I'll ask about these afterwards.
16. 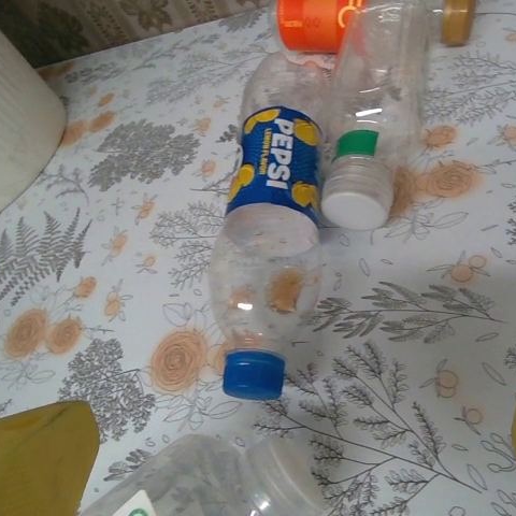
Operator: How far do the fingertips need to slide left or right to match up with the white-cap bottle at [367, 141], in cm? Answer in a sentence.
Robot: With respect to the gripper tips, the lateral displacement of the white-cap bottle at [367, 141] is 3.9 cm to the right.
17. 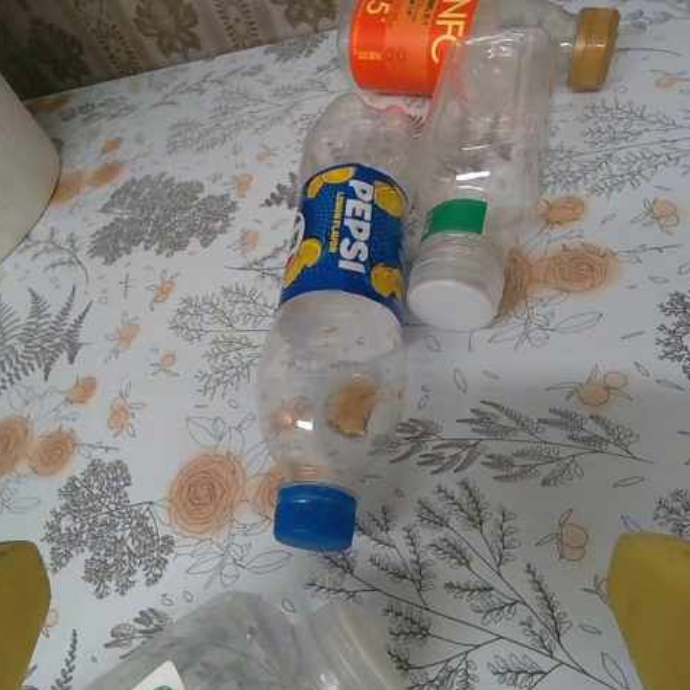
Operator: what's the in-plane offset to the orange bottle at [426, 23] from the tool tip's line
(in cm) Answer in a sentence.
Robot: Aiming the tool tip at the orange bottle at [426, 23] without moving forward requires 6.2 cm to the right and 10.5 cm up.
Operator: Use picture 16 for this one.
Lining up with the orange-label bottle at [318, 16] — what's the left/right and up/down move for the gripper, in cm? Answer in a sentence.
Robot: Aligning the claw with the orange-label bottle at [318, 16] in the gripper frame takes 1.6 cm to the right and 10.5 cm up.
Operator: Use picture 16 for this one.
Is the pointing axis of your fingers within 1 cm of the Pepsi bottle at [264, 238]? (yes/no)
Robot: No
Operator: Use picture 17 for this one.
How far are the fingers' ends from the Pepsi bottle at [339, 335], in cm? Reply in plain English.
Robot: Straight-line range from the fingertips to the Pepsi bottle at [339, 335]: 13.3 cm.
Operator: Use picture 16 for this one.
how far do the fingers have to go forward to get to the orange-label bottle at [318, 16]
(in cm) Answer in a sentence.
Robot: Moving straight along its axis, the tool tip reaches the level of the orange-label bottle at [318, 16] after 30.6 cm.
